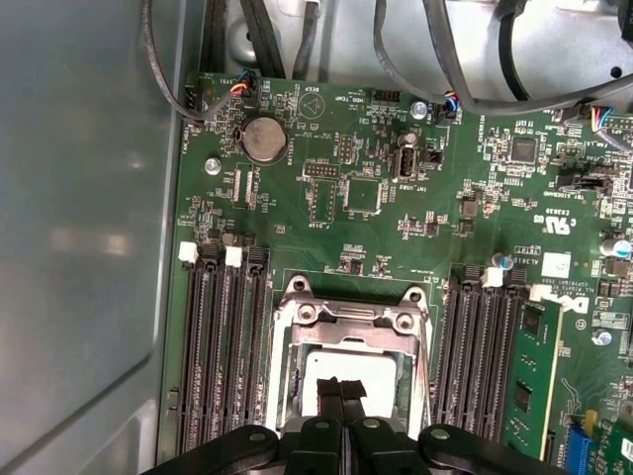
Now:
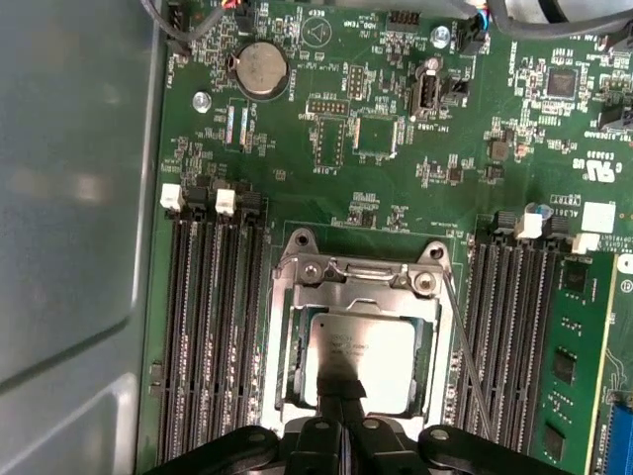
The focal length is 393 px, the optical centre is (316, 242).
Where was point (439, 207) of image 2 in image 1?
[418, 256]
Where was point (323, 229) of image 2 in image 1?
[317, 275]
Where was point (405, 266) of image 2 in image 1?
[387, 308]
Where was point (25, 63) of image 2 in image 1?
[81, 173]
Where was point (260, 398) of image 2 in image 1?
[263, 420]
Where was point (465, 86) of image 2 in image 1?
[438, 156]
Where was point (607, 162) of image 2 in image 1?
[563, 218]
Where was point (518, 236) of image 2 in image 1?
[483, 285]
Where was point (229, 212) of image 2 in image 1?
[237, 265]
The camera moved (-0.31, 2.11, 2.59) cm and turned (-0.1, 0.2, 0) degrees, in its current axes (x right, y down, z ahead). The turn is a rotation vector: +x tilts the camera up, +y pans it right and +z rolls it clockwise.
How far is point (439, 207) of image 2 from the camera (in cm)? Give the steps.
Same point in image 1: (418, 256)
Lens distortion: small
Corrected for the turn = (418, 256) rotated by (0.1, -0.2, 0) degrees = (417, 255)
Shift in y = 255 − 207 = 48 px
Pixels from centre = 255 − 242 = 13 px
Depth = (focal length × move down − pixels from centre × move ahead) ÷ shift = (393 × 2.11 − 13 × 2.59) ÷ 48 = (829.23 − 33.67) ÷ 48 = 795.56 ÷ 48 = 16.6 cm
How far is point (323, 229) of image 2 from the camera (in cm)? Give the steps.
Same point in image 1: (317, 275)
Lens distortion: small
Corrected for the turn = (317, 275) rotated by (0.1, -0.2, 0) degrees = (316, 274)
Shift in y = 274 − 229 = 45 px
Pixels from centre = 274 − 242 = 32 px
Depth = (focal length × move down − pixels from centre × move ahead) ÷ shift = (393 × 2.11 − 32 × 2.59) ÷ 45 = (829.23 − 82.88) ÷ 45 = 746.35 ÷ 45 = 16.6 cm
